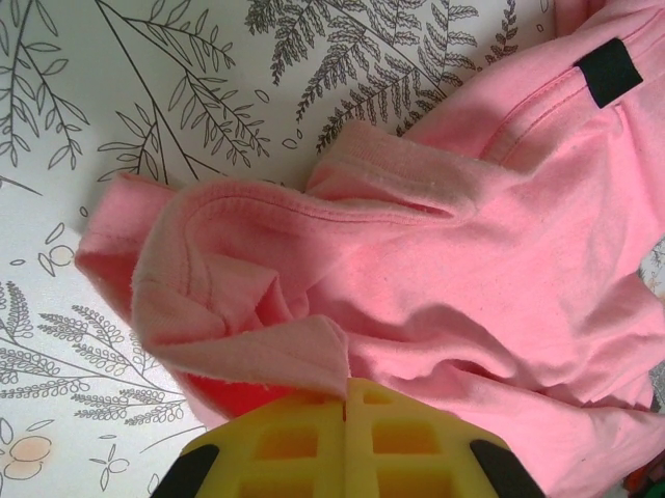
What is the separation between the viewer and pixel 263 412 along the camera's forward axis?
75 millimetres

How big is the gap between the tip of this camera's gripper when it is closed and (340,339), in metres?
0.013

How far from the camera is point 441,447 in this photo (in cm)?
6.4

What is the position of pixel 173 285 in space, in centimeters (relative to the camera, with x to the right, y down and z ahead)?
(-4.0, 0.9, 9.8)

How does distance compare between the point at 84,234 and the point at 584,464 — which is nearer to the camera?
the point at 84,234

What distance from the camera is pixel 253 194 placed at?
0.379ft

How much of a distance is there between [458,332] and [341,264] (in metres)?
0.084

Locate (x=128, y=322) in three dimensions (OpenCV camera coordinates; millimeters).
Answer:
(-61, 21, 118)

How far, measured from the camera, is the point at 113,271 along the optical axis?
11.3 cm

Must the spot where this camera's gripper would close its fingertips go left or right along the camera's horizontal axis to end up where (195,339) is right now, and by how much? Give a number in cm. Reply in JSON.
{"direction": "left", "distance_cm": 3.5}

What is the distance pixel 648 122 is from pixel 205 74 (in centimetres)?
20.1

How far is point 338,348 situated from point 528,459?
0.279 m

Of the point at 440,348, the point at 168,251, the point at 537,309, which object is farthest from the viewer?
the point at 537,309

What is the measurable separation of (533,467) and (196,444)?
0.328 metres

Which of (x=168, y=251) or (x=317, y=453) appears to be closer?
(x=317, y=453)

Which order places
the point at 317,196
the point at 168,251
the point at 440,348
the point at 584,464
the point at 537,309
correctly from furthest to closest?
the point at 584,464 > the point at 537,309 > the point at 440,348 > the point at 317,196 > the point at 168,251

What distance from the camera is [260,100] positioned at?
0.120 metres

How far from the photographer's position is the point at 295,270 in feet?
0.438

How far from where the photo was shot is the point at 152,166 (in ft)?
0.369

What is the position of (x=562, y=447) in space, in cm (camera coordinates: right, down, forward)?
(17.0, 14.8, 30.0)

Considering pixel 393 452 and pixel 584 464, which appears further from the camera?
pixel 584 464

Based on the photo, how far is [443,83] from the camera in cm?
14.8

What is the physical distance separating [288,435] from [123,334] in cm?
8.1

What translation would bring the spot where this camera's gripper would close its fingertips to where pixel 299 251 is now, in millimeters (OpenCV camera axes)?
(-14, -34, 37)

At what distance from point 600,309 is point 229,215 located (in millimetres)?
245

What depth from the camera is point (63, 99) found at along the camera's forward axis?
3.84 inches

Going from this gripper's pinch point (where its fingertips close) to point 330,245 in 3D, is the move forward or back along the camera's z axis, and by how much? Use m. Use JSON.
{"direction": "forward", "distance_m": 0.039}
